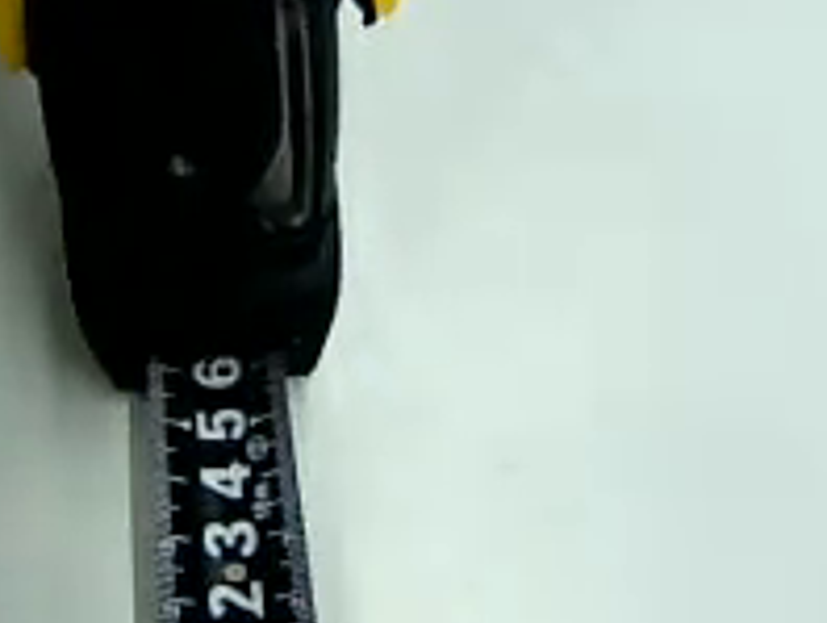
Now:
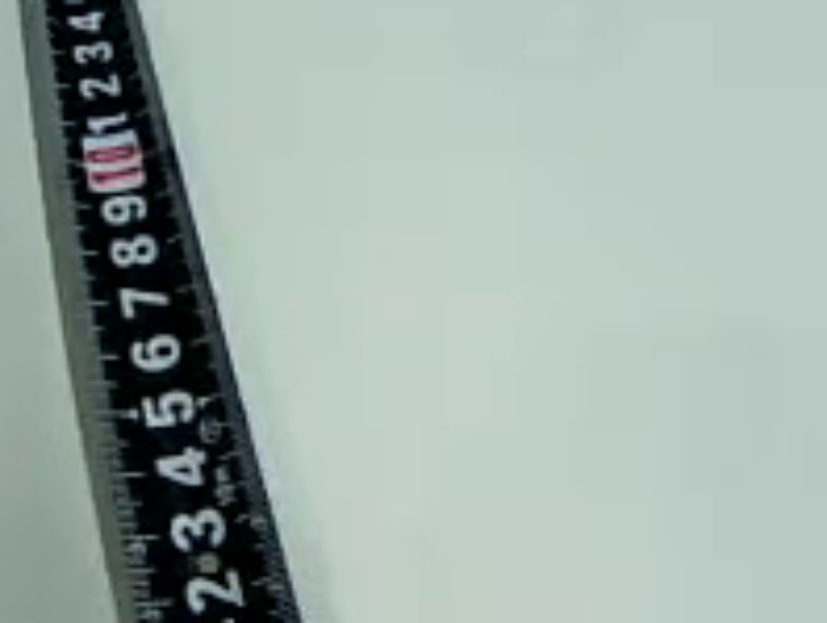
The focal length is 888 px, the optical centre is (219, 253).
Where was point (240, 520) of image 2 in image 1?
moved
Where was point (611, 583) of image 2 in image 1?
out of view
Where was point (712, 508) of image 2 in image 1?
out of view
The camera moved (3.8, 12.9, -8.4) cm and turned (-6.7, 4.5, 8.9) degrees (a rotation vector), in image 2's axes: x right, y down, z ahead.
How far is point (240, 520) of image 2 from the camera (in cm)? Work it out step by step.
In image 1: it moved, so can't triangulate
Depth ≈ 12.9 cm
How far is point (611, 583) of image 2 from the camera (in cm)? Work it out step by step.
In image 1: out of view, so can't triangulate
Depth ≈ 13.0 cm
